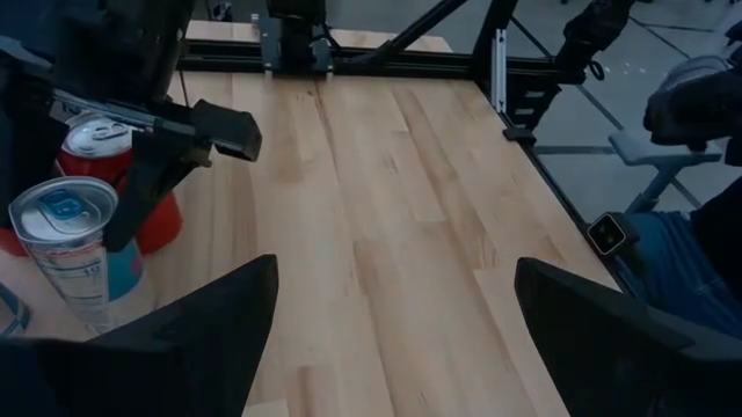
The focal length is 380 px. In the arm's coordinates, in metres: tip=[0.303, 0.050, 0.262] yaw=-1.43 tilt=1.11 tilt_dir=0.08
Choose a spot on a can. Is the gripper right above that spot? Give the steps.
Can: pixel (63, 210)
Where the gripper would land: below the picture
Offset right in the picture ≈ -0.181 m
Offset up in the picture ≈ 0.085 m
Picture right, in the arm's axes = (cos(yaw), sin(yaw)) = (cos(-1.43), sin(-1.43)) = (0.140, -0.990)
Picture up, in the arm's axes = (-sin(yaw), cos(yaw)) = (0.990, 0.140)
Move = offset right × picture right + offset up × picture up = -0.181 × (0.140, -0.990) + 0.085 × (0.990, 0.140) = (0.059, 0.191) m
New position = tip + move = (0.303, 0.050) + (0.059, 0.191) = (0.362, 0.241) m
Length of the move = √(0.059² + 0.191²) = 0.200 m
Lined up (within 0.02 m)? 0.200 ≥ 0.02, so no
